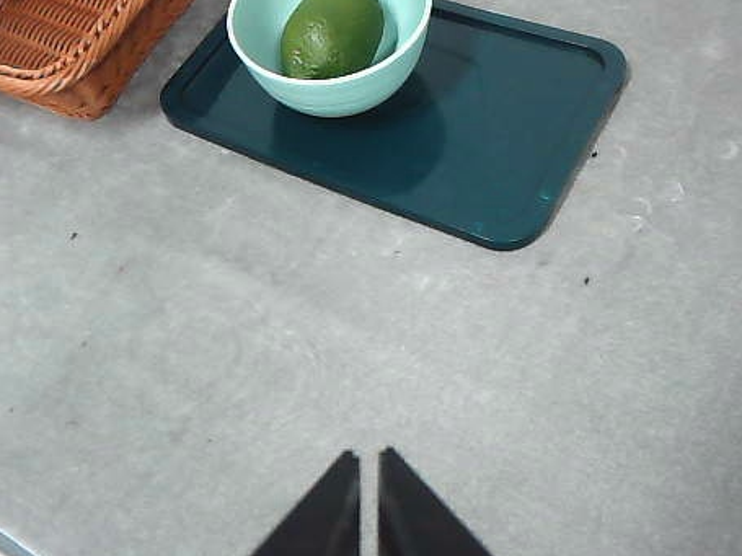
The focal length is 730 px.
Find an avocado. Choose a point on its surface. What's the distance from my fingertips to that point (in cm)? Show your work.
Where the fingertips would meet: pixel (371, 474), depth ≈ 12.3 cm
Avocado: pixel (331, 31), depth ≈ 43.4 cm
Forward = object depth - fingertip depth = 43.4 - 12.3 = 31.1 cm
Right of the fingertips ≈ -2.1 cm
Down from the fingertips ≈ -18.7 cm
Distance = √(forward² + right² + down²) = √(31.1² + (-2.1)² + (-18.7)²) = 36.3 cm
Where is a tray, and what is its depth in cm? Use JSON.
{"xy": [473, 152], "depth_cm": 44.1}
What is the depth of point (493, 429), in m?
0.36
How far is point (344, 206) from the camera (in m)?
0.44
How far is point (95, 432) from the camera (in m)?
0.38
